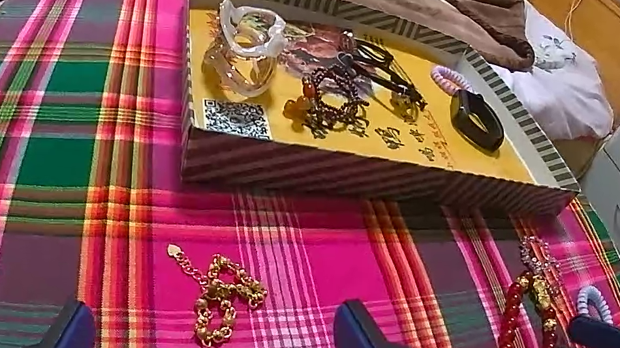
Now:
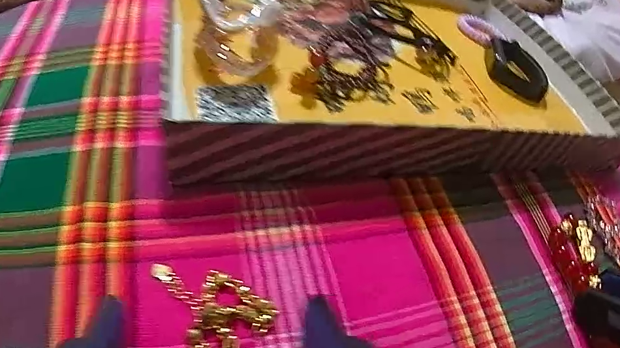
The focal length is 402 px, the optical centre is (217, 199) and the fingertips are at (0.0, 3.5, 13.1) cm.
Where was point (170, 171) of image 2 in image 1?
[182, 169]
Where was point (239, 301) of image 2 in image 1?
[238, 281]
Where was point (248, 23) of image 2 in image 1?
[259, 52]
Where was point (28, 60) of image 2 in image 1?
[47, 46]
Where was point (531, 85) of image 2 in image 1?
[488, 135]
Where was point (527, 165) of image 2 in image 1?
[474, 203]
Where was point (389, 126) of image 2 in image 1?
[364, 157]
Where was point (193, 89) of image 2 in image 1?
[201, 100]
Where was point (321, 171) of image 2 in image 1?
[305, 185]
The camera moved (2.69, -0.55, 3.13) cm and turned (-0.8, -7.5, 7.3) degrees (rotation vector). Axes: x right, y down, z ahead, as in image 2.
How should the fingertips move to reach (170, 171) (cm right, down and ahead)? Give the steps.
Match in image 1: (182, 169)
Lens distortion: small
Corrected for the turn = (182, 169) rotated by (0.8, 7.5, -7.3) degrees = (231, 165)
Disparity in x = 231 - 170 = 61 px
Pixels from centre = 231 - 217 = 14 px
Depth = (focal length × move right - pixels from centre × move ahead) / disparity = (402 × 2.69 - 14 × 3.13) / 61 = (1081.38 - 43.82) / 61 = 1037.56 / 61 = 17.0 cm
Right of the camera = (x - centre x) × depth / focal length = (170 - 217) × 17.0 / 402 = -2.0 cm
Down from the camera = (y - centre y) × depth / focal length = (171 - 199) × 17.0 / 402 = -1.2 cm
Offset = (right, down, depth) - fingertips = (-2.0, -1.2, 17.0) - (0.0, 3.5, 13.1) = (-2.0, -4.7, 3.9) cm
Would the fingertips close on that exact spot? no
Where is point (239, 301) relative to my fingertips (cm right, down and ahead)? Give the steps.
Match in image 1: (238, 281)
Lens distortion: small
Corrected for the turn = (238, 281) rotated by (0.8, 7.5, -7.3) degrees = (301, 270)
Disparity in x = 301 - 239 = 62 px
Pixels from centre = 301 - 217 = 84 px
Depth = (focal length × move right - pixels from centre × move ahead) / disparity = (402 × 2.69 - 84 × 3.13) / 62 = (1081.38 - 262.92) / 62 = 818.46 / 62 = 13.2 cm
Right of the camera = (x - centre x) × depth / focal length = (239 - 217) × 13.2 / 402 = 0.7 cm
Down from the camera = (y - centre y) × depth / focal length = (301 - 199) × 13.2 / 402 = 3.3 cm
Offset = (right, down, depth) - fingertips = (0.7, 3.3, 13.2) - (0.0, 3.5, 13.1) = (0.7, -0.2, 0.1) cm
Would the fingertips close on that exact spot? yes
